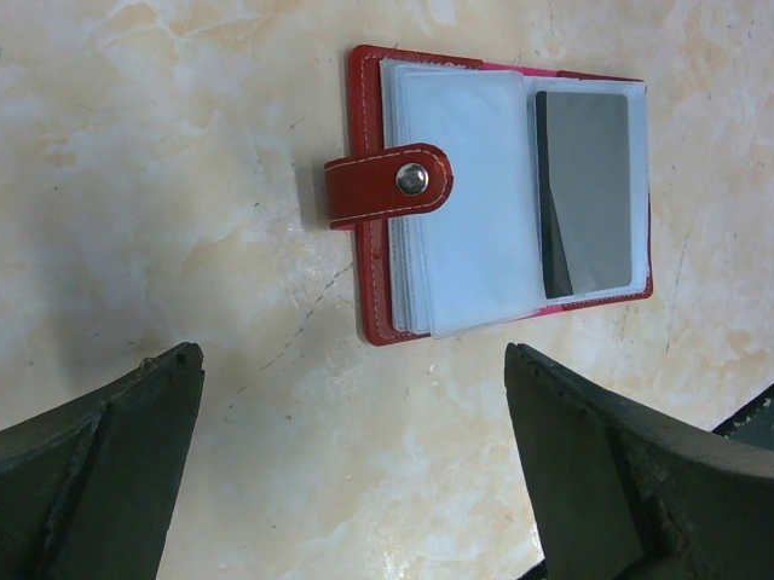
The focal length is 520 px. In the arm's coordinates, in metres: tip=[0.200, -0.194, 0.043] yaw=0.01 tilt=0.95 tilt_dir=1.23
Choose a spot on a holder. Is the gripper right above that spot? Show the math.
Holder: pixel (508, 195)
Where the gripper would land: (308, 346)
Error right in the image ≈ 0.081 m
Error up in the image ≈ 0.057 m
Image right, in the arm's axes = (cos(yaw), sin(yaw)) = (cos(0.01), sin(0.01)) = (1.000, 0.010)
Image up, in the arm's axes = (-sin(yaw), cos(yaw)) = (-0.010, 1.000)
Move = error right * image right + error up * image up = 0.081 * (1.000, 0.010) + 0.057 * (-0.010, 1.000) = (0.080, 0.058) m
Target = tip + move = (0.200, -0.194) + (0.080, 0.058) = (0.280, -0.136) m
Distance to move = sqrt(0.080^2 + 0.058^2) = 0.099 m
Lined up (within 0.02 m)? 0.099 >= 0.02, so no
